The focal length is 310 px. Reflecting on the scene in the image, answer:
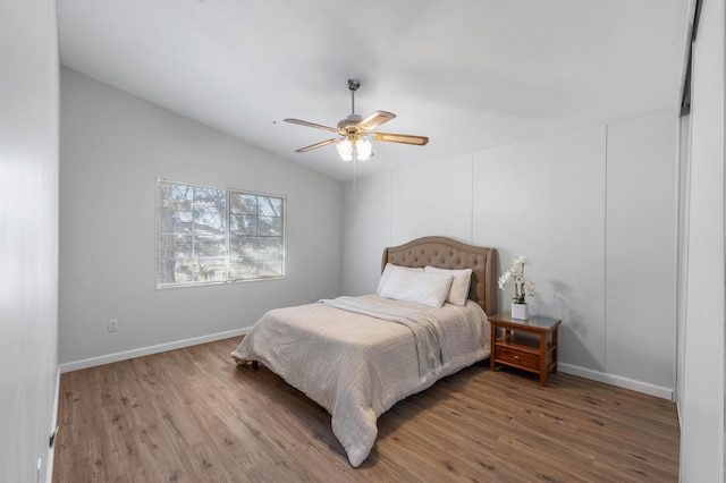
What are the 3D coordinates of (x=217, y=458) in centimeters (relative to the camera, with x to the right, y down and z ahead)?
(-89, 132, 190)

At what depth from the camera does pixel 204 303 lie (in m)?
3.99

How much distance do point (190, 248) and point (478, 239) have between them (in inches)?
139

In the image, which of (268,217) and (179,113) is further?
(268,217)

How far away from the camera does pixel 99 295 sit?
3260 millimetres

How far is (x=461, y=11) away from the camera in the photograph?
6.08 feet

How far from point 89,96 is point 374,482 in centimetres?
429

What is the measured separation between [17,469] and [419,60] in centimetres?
274

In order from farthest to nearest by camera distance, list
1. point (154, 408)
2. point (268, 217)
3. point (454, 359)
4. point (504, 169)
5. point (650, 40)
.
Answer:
point (268, 217) → point (504, 169) → point (454, 359) → point (154, 408) → point (650, 40)

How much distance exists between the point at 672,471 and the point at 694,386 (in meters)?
1.11

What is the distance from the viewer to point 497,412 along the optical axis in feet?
7.86

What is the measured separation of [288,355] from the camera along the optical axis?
105 inches

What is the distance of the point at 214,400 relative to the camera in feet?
8.39

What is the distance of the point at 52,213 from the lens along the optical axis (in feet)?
6.86

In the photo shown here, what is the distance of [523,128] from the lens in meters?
3.11

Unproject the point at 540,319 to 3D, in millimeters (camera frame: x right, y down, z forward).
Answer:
(1749, 766, 3078)

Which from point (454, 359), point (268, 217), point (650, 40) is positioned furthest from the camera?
point (268, 217)

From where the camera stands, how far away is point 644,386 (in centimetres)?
266

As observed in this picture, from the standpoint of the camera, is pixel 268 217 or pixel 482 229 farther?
pixel 268 217

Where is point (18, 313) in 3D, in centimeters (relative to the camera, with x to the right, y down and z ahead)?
(-85, 18, 77)

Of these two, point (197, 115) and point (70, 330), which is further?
point (197, 115)

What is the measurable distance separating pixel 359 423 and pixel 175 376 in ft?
6.76

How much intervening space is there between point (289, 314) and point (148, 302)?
186 centimetres
